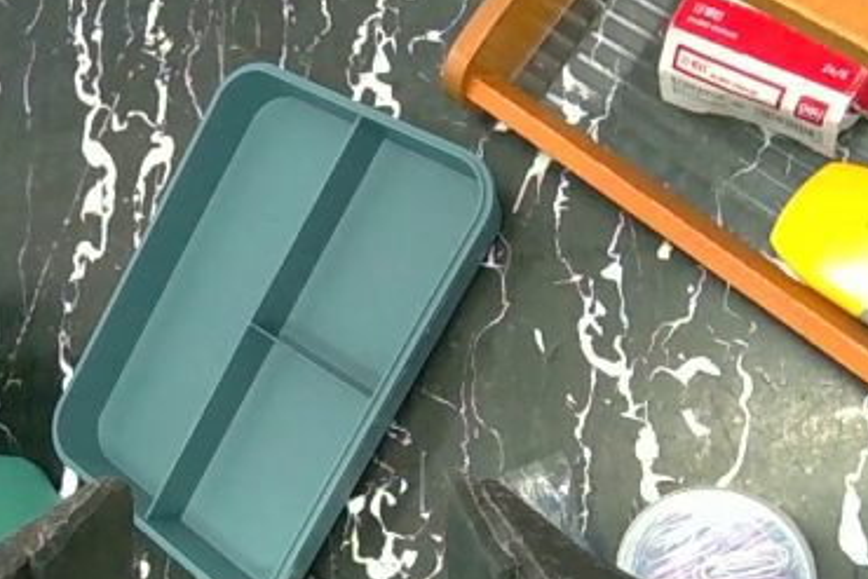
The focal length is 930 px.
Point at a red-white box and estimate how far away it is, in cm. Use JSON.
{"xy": [728, 64], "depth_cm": 31.7}
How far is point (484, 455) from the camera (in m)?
0.384
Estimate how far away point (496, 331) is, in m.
0.387
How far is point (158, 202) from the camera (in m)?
0.484
